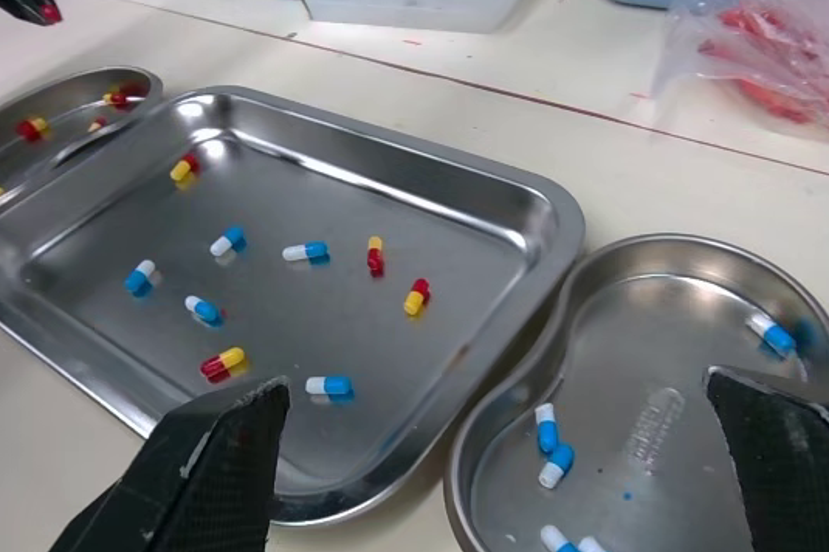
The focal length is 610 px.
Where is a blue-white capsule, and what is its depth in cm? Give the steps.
Location: (560, 461)
Edges: (545, 485), (569, 447)
Size in pixels = sqrt((569 - 545)^2 + (485 - 447)^2) = 45 px
Real size: about 1.7 cm
Distance = focal length * real size / size in pixels = 610 * 1.7 / 45 = 23.0 cm
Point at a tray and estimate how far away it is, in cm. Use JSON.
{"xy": [653, 309], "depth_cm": 26.6}
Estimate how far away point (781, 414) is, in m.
0.082
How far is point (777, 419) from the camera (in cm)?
8.3
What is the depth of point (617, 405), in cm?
24.0
